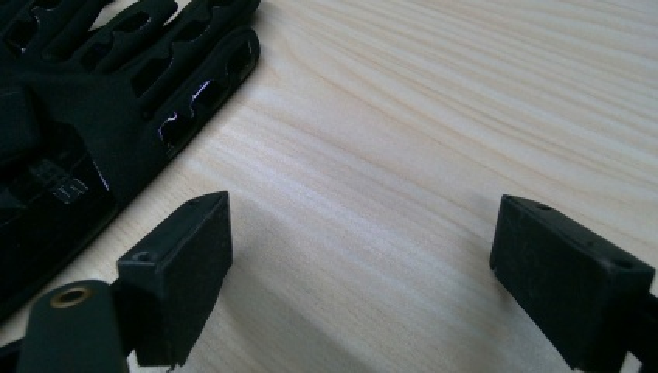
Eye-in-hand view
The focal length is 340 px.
Query: Check the photo: how much farther is the surface at (98, 156) than the surface at (637, 339)?
Result: 2.2 inches.
Query: Estimate depth: the surface at (303, 209).
Result: 4.5 inches.
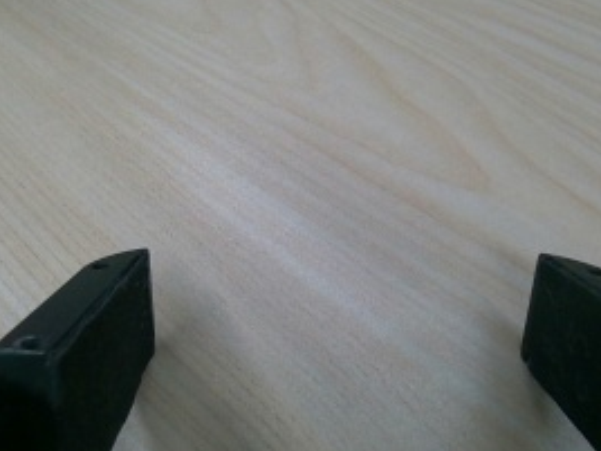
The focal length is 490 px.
Query: Estimate depth: the surface at (169, 158).
Result: 5.1 inches.
